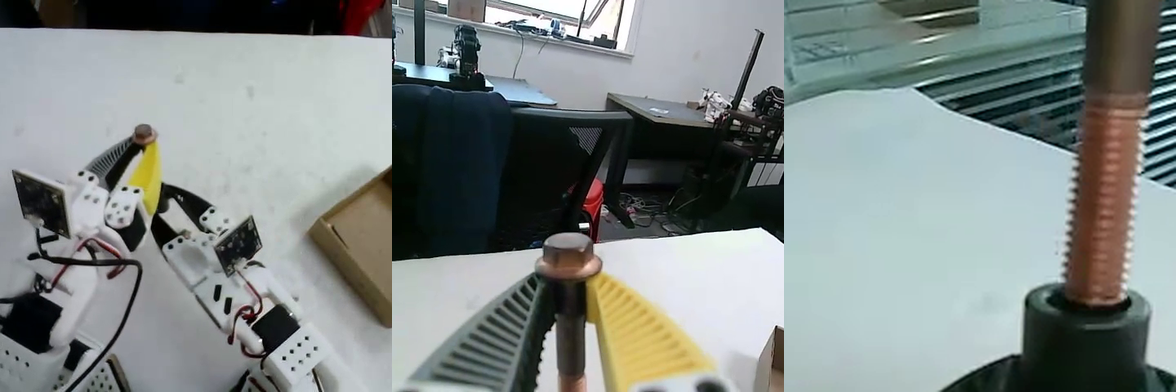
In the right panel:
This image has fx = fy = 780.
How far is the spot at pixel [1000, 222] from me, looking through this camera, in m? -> About 0.586 meters.
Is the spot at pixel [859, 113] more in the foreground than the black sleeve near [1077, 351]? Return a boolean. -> False
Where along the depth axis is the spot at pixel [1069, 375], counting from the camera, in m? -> About 0.117 meters.
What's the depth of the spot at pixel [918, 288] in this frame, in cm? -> About 49.9 centimeters.
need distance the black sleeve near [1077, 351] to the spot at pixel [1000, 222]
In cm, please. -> About 47.0 centimeters.
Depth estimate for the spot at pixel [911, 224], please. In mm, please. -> About 588 millimeters.
